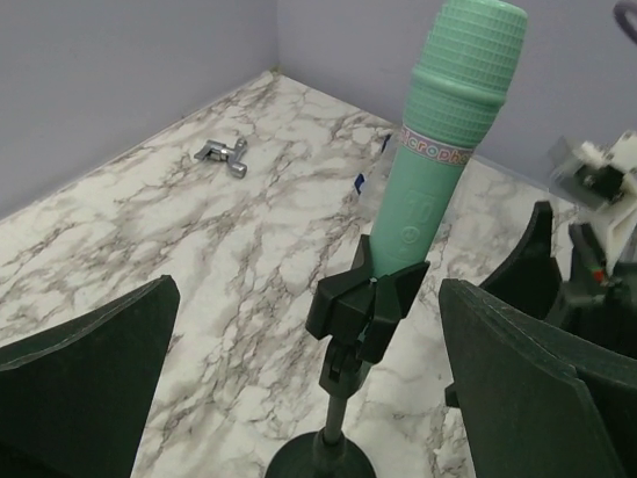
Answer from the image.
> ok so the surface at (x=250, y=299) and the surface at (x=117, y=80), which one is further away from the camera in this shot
the surface at (x=117, y=80)
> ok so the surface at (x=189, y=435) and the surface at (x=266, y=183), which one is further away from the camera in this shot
the surface at (x=266, y=183)
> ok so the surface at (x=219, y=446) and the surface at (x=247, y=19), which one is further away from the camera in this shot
the surface at (x=247, y=19)
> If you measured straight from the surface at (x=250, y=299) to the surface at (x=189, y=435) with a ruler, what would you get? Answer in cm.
17.3 cm
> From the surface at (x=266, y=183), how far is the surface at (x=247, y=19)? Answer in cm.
35.9 cm
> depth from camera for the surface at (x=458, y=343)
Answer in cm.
12.9 cm
